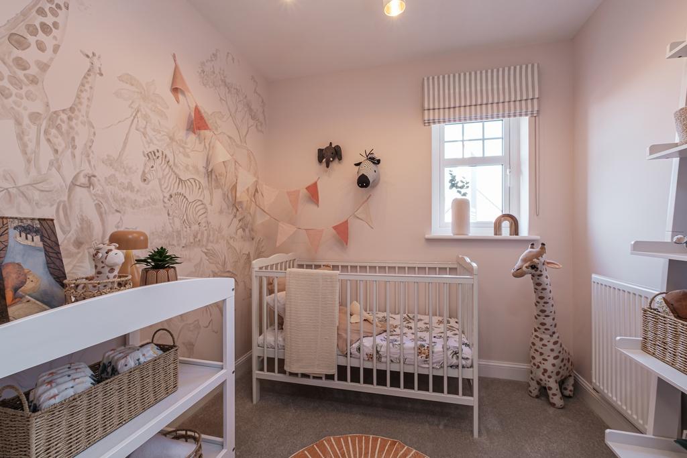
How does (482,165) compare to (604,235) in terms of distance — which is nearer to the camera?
(604,235)

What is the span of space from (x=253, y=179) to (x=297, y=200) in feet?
1.35

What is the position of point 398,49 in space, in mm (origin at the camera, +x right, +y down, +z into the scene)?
(399, -1313, 2203)

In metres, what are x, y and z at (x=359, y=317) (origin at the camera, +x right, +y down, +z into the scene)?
(0.11, 0.60, 2.05)

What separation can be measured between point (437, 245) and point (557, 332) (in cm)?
92

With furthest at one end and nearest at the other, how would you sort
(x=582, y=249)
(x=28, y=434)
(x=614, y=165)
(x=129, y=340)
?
(x=582, y=249), (x=614, y=165), (x=129, y=340), (x=28, y=434)

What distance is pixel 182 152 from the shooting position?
1.71 meters

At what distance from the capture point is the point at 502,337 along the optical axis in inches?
87.0

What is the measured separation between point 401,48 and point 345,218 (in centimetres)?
133

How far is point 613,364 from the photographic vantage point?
1462 mm

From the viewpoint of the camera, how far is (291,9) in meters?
1.80

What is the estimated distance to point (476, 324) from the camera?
1568mm

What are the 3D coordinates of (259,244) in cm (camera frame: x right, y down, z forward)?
(-69, 13, 251)

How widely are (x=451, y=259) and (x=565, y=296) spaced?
2.58 feet

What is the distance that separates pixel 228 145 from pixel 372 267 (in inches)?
55.4

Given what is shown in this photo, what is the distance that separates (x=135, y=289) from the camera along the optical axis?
2.70 feet

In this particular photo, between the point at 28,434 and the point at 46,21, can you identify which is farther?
the point at 46,21

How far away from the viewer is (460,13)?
5.99 ft

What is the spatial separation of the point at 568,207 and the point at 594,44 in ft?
3.32

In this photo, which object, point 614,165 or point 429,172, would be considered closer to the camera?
point 614,165

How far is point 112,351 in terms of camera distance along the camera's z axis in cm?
100

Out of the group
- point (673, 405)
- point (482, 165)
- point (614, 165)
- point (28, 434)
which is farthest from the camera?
point (482, 165)

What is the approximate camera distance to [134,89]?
4.68 ft
